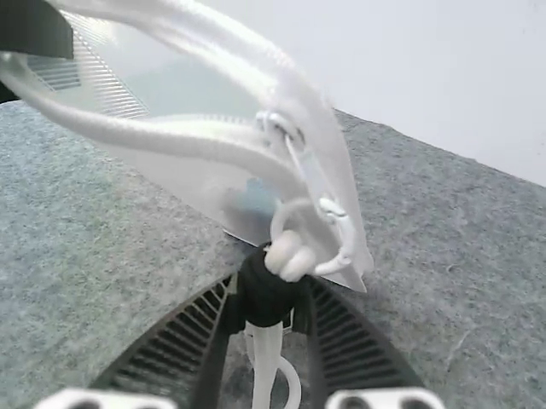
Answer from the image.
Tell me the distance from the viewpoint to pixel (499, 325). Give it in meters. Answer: 0.231
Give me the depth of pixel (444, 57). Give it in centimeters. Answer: 34.5
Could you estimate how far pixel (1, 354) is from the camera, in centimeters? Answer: 21.4
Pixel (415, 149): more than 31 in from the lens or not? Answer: No.
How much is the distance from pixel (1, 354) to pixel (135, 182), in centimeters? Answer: 15.9
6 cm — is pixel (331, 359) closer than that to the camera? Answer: No.
